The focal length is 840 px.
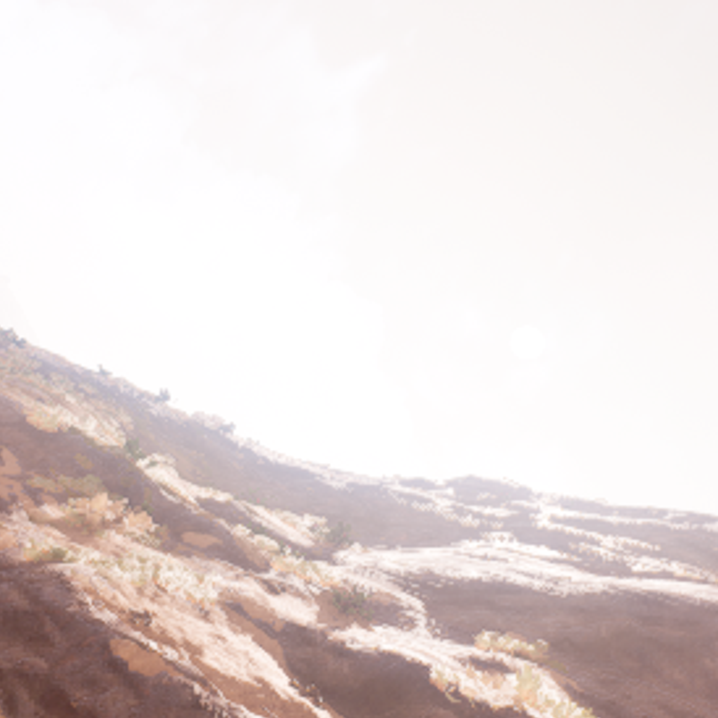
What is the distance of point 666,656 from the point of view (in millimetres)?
14227

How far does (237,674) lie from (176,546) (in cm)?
549

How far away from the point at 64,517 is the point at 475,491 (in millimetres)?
26682

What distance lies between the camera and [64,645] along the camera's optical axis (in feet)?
26.6

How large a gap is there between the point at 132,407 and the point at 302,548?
1285 cm

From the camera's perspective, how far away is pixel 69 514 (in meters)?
13.1

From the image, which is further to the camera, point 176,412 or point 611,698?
point 176,412

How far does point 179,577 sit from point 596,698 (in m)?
6.00

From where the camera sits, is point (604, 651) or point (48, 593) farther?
point (604, 651)

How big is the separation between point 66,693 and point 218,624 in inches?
133

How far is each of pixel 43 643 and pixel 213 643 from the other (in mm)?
2210

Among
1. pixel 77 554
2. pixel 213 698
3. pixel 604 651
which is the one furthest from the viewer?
pixel 604 651

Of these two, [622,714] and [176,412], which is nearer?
[622,714]

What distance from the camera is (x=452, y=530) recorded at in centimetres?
2644

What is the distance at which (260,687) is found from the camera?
28.6 ft

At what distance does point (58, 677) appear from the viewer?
7.66 meters

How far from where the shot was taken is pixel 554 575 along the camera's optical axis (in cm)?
1815

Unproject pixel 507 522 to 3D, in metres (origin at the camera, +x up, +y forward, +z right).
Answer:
(-5.37, 28.32, 4.74)

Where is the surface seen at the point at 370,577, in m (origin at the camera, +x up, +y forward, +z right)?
(-4.23, 16.55, 0.16)

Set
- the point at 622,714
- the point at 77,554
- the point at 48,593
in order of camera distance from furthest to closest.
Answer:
1. the point at 622,714
2. the point at 77,554
3. the point at 48,593

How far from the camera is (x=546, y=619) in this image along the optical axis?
602 inches

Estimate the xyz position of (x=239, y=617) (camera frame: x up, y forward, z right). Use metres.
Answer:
(-3.48, 11.47, -1.66)

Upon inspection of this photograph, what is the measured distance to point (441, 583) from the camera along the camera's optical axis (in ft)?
55.9
